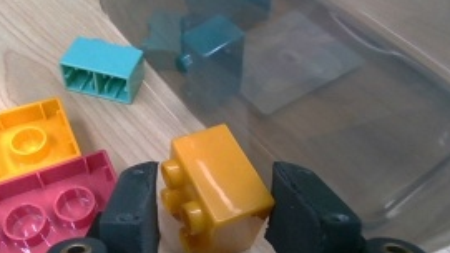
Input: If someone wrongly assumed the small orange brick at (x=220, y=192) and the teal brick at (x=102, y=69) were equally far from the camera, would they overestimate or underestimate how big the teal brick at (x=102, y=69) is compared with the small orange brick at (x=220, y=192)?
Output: Underestimate.
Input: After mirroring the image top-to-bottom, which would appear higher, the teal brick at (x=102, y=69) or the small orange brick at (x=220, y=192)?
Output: The small orange brick.
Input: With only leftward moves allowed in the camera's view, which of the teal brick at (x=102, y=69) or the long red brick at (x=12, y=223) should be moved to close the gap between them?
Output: The teal brick.
